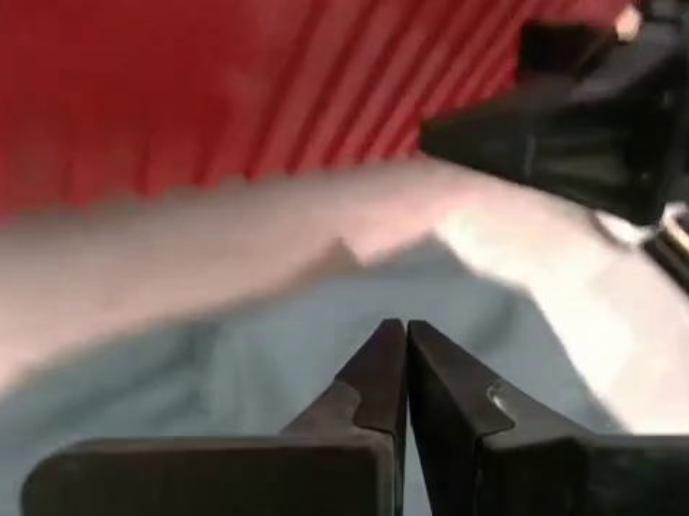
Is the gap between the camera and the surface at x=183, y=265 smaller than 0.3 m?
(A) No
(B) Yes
B
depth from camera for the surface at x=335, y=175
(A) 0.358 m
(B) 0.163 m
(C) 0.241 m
A
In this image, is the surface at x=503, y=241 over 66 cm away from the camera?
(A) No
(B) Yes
A
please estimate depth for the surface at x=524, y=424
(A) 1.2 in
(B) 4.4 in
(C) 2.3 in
C
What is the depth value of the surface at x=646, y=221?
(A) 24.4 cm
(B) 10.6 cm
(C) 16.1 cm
C
